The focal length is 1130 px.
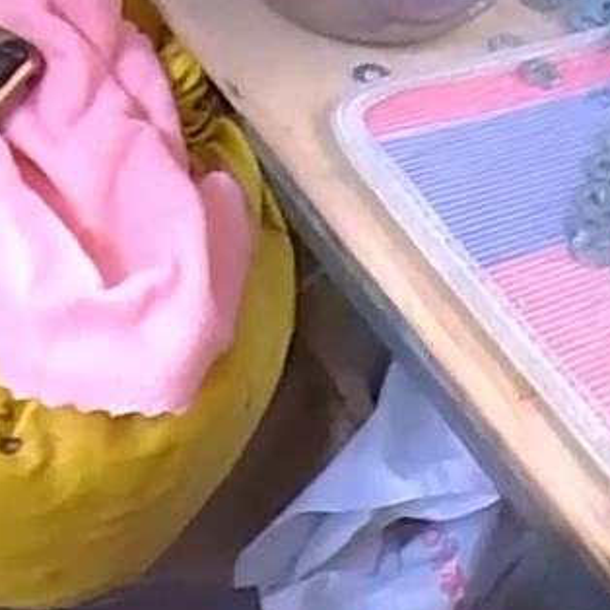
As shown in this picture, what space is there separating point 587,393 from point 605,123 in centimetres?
17.7

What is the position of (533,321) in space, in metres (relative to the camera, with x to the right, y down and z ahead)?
(0.087, 0.006, 0.427)

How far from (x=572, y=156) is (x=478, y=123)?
0.149 feet

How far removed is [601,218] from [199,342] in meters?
0.178

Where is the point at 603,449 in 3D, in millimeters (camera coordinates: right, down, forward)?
(103, 50, 386)

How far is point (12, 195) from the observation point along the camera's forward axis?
1.638 ft

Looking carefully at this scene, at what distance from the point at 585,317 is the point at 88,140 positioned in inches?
10.31

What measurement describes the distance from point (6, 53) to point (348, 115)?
6.77 inches

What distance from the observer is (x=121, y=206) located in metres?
0.528

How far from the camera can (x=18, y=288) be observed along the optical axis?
47.0cm

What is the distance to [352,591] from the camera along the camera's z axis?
650mm

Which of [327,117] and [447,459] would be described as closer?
[327,117]

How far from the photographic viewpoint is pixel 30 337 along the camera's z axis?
47.1 centimetres

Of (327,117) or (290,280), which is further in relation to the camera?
(290,280)

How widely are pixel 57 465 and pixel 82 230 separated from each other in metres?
0.106

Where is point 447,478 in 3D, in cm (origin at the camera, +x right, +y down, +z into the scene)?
(7.2, 8.7, 56.7)

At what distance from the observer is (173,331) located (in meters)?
0.476

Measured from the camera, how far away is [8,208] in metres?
0.484

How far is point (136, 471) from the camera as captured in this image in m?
0.501

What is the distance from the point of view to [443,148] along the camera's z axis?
508mm
